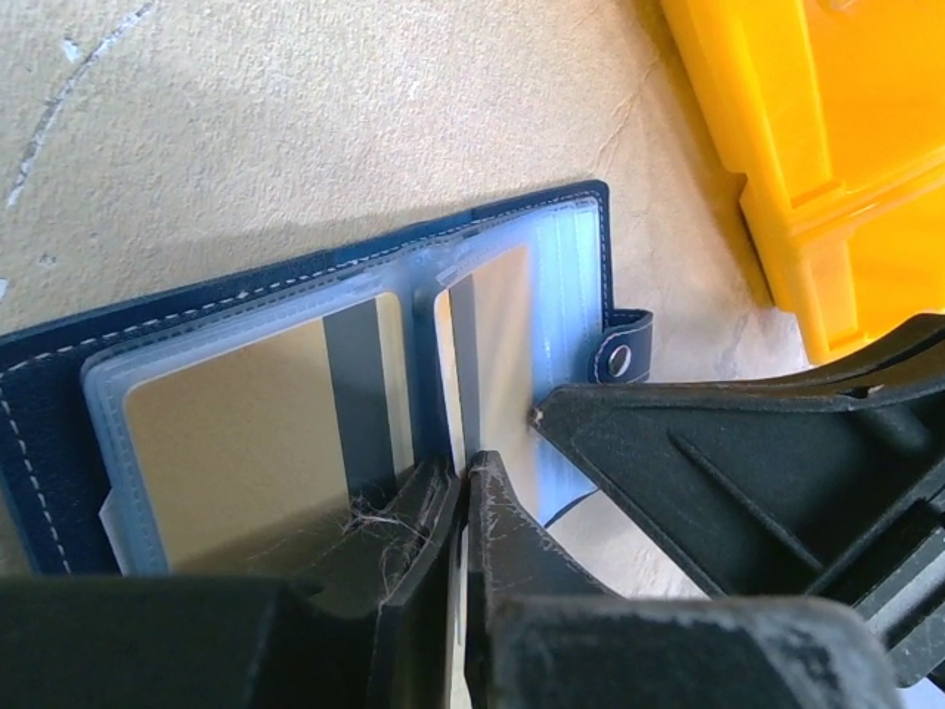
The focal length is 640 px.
Question: Report fingertip-to-yellow plastic tray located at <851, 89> range.
Answer: My estimate: 21.6cm.

Question: Report fingertip-to-card holder located at <39, 409> range.
Answer: My estimate: 8.5cm.

